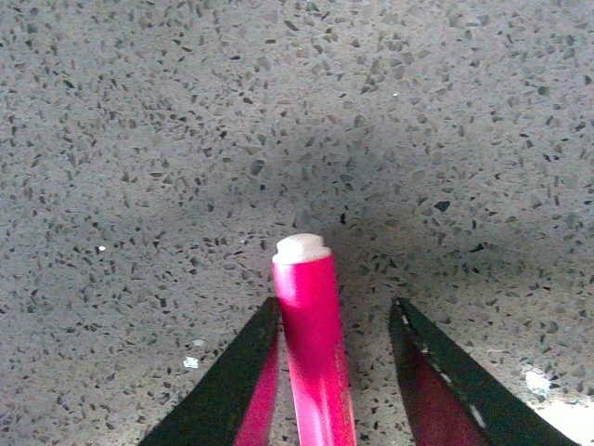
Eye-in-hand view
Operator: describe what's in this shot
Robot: A bright pink stick-like object with a white tip is on or just above a speckled grey surface, with blurry gripper fingers on either side of it.
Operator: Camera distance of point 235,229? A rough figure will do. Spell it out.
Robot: eleven centimetres
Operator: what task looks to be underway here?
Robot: Probably picking up or placing a pink stick-like object
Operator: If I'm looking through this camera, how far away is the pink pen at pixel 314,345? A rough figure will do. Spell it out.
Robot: nine centimetres
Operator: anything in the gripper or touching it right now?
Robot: A pink stick with a white tip is between the fingers; can't tell if it's gripped
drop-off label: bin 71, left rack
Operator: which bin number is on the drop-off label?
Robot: Bin 71
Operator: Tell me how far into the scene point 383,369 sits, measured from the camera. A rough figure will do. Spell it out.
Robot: eleven centimetres
